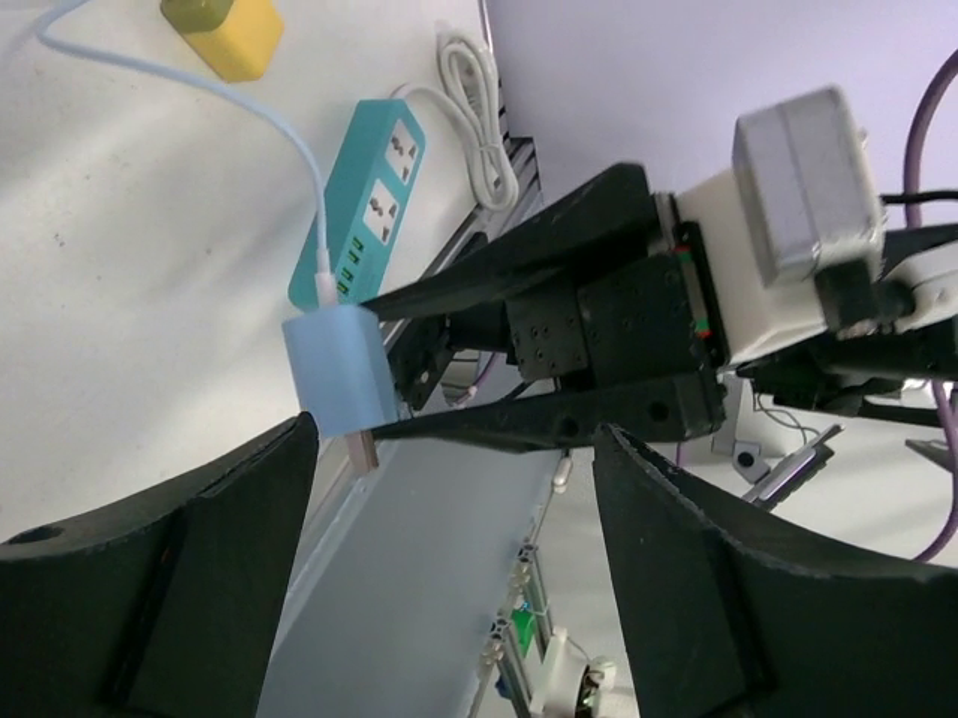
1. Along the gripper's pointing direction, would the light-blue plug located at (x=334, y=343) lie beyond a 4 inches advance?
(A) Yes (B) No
(B) No
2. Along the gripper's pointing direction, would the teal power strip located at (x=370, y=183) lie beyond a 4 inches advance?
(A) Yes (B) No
(A) Yes
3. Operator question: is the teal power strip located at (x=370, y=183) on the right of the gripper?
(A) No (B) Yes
(A) No
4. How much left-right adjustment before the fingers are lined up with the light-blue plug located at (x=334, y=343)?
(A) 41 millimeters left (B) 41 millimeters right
(A) 41 millimeters left
